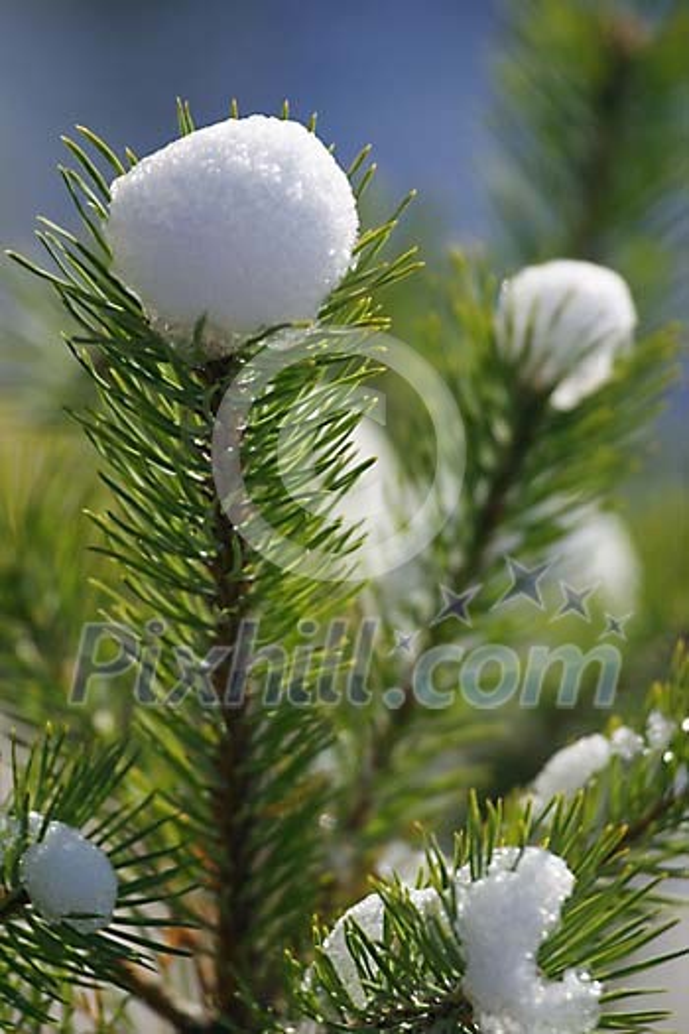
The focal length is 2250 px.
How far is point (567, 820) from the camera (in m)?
0.617
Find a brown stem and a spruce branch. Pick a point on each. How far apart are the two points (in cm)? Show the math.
Brown stem: pixel (229, 763), depth: about 66.9 cm
Spruce branch: pixel (219, 589), depth: about 62.4 cm
Gap across the image: about 5.3 cm
Depth gap = 66.9 - 62.4 = 4.5 cm
Distance = sqrt(gap across the image^2 + depth gap^2) = sqrt(5.3^2 + 4.5^2) = 7.0 cm
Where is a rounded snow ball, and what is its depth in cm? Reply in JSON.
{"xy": [233, 229], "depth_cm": 56.7}
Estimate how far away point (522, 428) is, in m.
0.787
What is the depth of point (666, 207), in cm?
100.1
